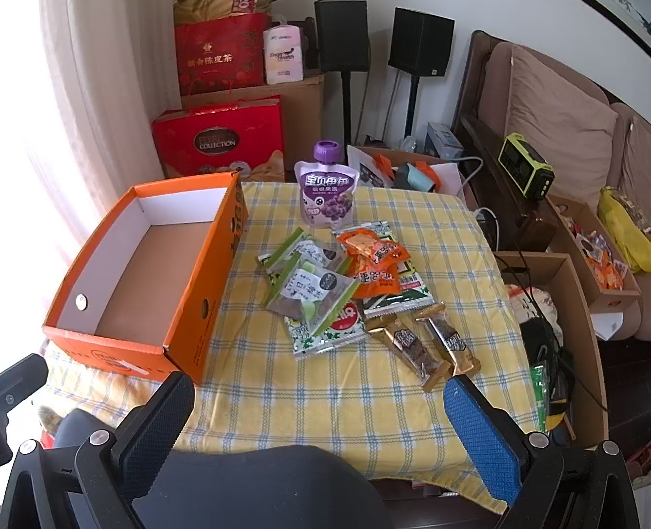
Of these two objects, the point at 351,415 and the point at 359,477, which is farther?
the point at 351,415

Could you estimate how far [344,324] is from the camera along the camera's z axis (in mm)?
285

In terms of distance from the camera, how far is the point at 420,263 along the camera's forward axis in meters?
0.36

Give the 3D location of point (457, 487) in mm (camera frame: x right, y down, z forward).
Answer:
(147, 239, 235)

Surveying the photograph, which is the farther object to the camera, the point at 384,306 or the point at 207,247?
the point at 384,306

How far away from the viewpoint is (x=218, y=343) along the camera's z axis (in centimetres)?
27.6

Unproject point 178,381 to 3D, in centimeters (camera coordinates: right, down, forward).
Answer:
(-5.0, 3.9, 8.7)

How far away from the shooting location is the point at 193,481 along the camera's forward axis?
162 millimetres

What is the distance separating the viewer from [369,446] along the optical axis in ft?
0.67

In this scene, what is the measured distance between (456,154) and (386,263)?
2.477 feet

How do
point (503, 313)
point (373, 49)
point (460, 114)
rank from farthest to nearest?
point (460, 114)
point (373, 49)
point (503, 313)

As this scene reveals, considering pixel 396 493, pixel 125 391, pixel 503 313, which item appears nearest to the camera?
pixel 125 391

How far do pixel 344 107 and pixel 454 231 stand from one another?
0.66 metres

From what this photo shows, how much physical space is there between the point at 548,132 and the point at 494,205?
0.40 metres

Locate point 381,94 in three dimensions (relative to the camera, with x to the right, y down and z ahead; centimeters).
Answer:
(20.7, -62.8, 96.7)

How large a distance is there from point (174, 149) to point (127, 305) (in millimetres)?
506

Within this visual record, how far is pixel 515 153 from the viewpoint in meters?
0.53

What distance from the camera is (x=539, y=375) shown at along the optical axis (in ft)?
1.31

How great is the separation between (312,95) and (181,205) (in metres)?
0.47

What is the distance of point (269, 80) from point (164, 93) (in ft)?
0.91

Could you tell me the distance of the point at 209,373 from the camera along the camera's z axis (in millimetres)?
252

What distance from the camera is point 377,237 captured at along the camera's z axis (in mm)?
353

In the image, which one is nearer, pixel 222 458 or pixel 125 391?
pixel 222 458
